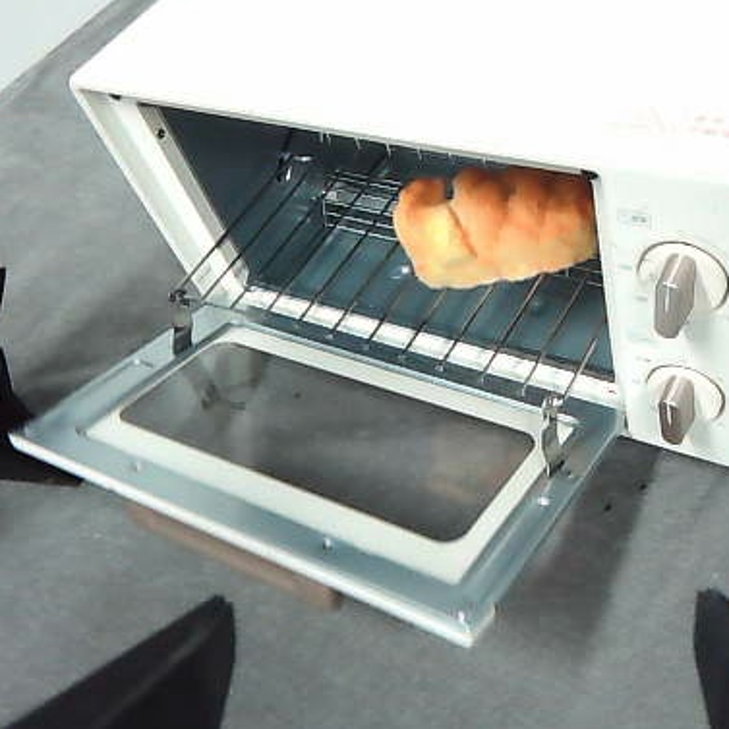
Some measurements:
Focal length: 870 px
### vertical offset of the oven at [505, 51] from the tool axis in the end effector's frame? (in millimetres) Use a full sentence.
In the gripper's frame, the vertical correction needed to align with the oven at [505, 51] is 81 millimetres up.

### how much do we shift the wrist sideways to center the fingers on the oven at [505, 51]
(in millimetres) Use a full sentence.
In the left-right direction, the oven at [505, 51] is displaced from the claw by 19 millimetres to the right.

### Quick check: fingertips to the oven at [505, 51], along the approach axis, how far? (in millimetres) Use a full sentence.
The forward distance from the fingertips along the approach axis to the oven at [505, 51] is 309 millimetres.

